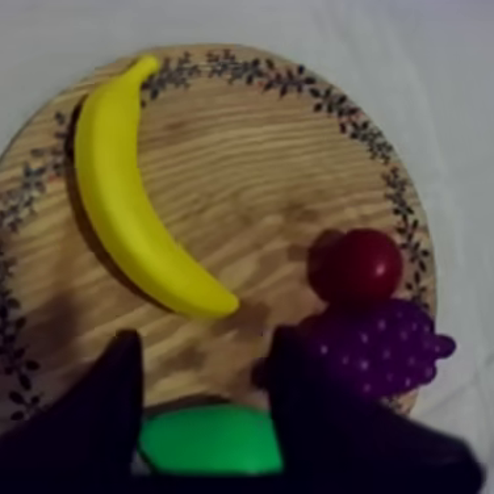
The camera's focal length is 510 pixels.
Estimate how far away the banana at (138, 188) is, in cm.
28.1
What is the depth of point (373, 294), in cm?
30.8
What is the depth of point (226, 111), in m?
0.318
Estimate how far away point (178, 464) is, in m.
0.257
